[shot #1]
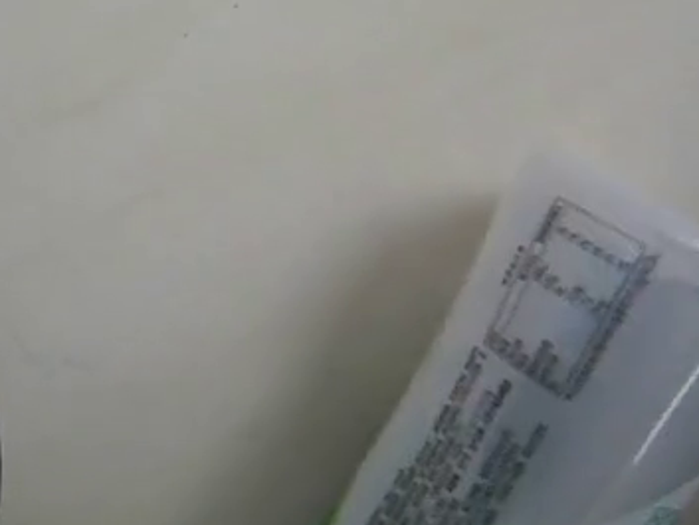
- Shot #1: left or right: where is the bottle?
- right
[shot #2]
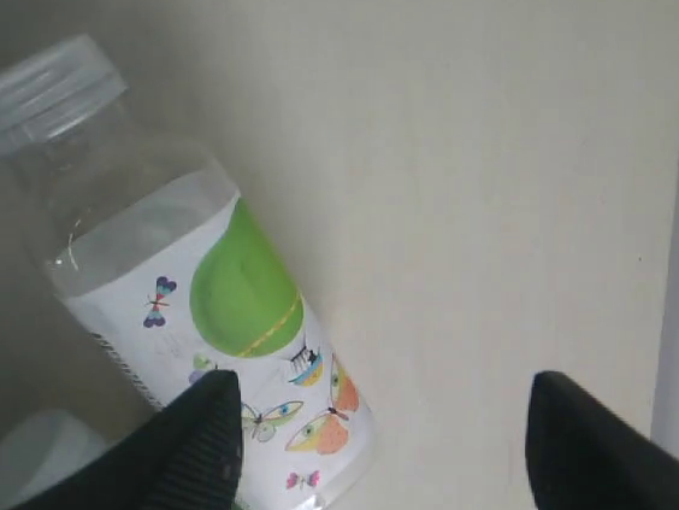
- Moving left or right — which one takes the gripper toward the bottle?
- left
